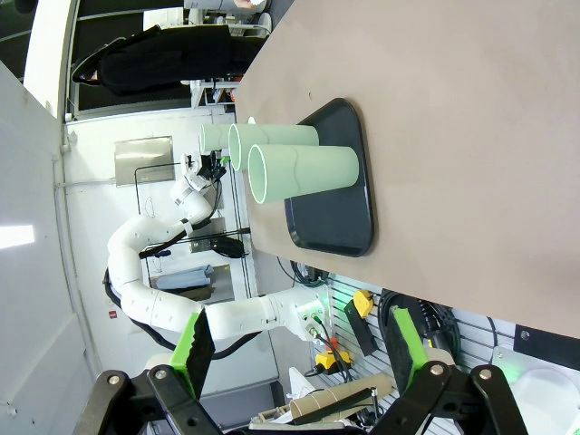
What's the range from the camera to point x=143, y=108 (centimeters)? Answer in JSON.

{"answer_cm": 390.1}

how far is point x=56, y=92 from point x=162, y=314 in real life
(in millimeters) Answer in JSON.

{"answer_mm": 3884}

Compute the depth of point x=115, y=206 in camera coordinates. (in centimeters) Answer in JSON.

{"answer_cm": 379.2}

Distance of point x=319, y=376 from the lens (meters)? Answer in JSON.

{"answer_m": 1.097}

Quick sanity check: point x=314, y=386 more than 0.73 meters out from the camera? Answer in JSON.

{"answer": true}

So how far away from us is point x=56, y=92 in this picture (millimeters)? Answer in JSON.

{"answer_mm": 3088}

